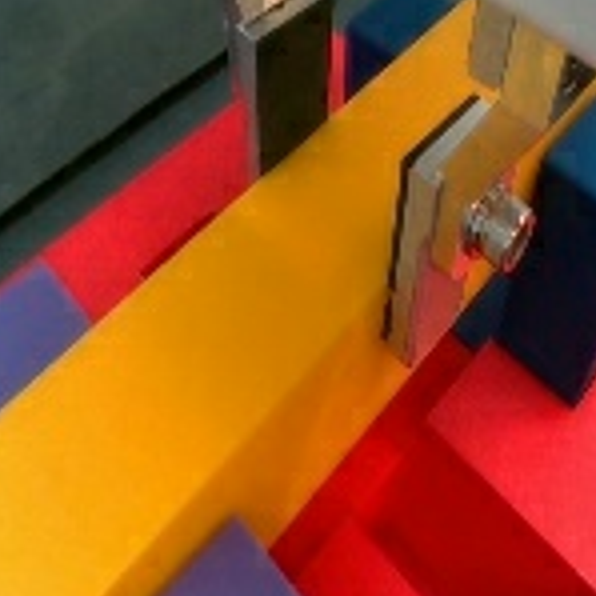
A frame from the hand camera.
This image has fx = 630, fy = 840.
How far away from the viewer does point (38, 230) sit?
32.2 cm
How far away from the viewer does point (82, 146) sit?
33.9 cm
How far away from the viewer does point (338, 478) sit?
19.3 cm
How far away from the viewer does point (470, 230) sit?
10.9 cm
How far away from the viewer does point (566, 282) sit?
17.4 cm
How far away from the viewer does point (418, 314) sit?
12.5 cm
